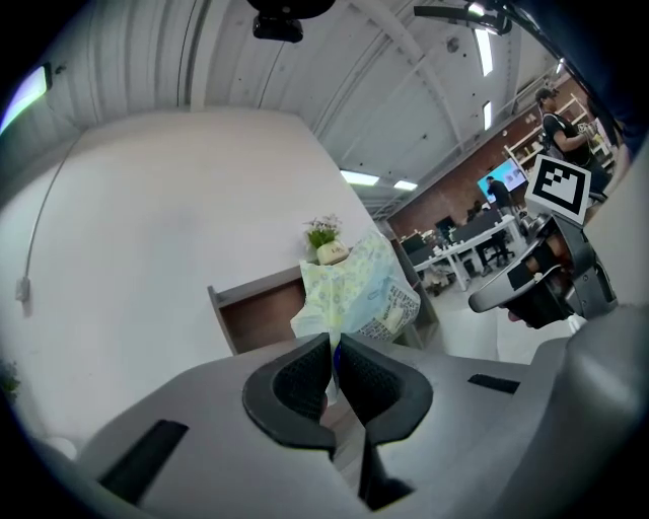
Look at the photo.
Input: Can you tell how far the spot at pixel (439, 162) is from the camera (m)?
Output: The camera is 3.402 meters from the spot at pixel (439, 162).
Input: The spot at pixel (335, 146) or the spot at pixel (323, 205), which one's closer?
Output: The spot at pixel (323, 205) is nearer the lens.
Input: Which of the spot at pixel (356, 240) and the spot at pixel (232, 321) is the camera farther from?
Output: The spot at pixel (356, 240), by depth.
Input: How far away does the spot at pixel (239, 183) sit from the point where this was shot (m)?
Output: 0.612 meters.
